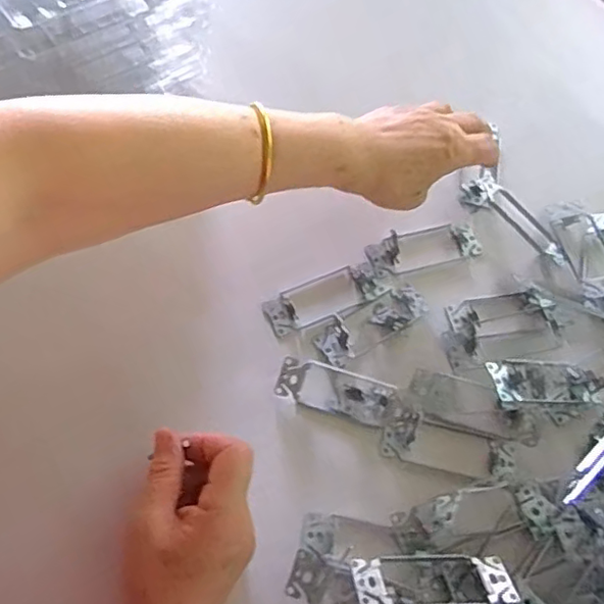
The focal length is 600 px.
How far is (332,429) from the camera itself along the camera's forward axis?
19.03 inches

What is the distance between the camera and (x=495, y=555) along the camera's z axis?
450 millimetres

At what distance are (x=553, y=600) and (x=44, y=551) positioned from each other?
0.359 metres

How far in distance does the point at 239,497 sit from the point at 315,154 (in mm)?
228

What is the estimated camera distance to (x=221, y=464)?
378 millimetres

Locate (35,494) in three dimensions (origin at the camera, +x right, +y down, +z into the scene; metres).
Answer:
(-0.200, 0.144, 0.424)

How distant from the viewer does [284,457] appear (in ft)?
1.531

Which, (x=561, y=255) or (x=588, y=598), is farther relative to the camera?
(x=561, y=255)

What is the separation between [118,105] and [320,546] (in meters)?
0.330

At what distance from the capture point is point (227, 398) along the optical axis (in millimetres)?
478

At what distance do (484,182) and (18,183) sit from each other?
449 millimetres

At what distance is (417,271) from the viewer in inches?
21.97

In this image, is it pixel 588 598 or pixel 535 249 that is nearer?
pixel 588 598

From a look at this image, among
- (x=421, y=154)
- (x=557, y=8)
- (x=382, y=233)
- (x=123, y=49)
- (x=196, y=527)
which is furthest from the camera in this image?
(x=557, y=8)

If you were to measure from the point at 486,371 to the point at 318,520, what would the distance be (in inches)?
7.19

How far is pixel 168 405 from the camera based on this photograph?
0.471 m

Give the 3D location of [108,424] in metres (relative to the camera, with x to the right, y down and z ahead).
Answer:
(-0.155, 0.098, 0.458)

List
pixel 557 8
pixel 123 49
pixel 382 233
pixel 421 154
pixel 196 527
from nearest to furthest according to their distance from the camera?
pixel 196 527 → pixel 421 154 → pixel 123 49 → pixel 382 233 → pixel 557 8

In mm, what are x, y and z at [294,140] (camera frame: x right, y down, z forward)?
(-8, -106, 398)

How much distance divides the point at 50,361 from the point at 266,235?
21.2 cm

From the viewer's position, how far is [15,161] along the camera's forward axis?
0.934 feet

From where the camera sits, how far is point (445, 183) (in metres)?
0.607

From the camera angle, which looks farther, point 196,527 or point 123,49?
point 123,49
